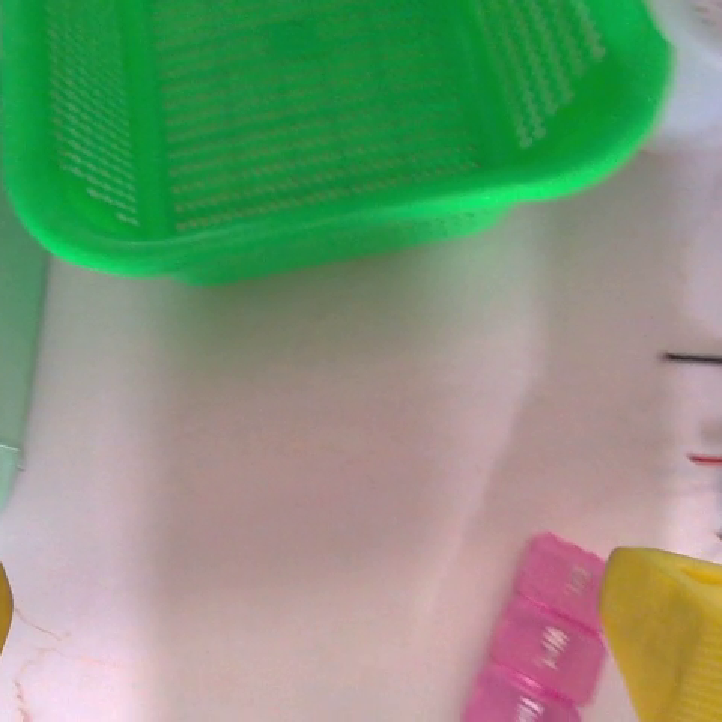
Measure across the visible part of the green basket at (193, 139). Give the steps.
Actual size ≈ 24.5 cm
Edges: (5, 139), (641, 139)
Apparent size = 641 − 5 = 636 px
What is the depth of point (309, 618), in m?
0.266
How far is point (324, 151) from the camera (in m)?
0.332
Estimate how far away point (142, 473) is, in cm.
29.3
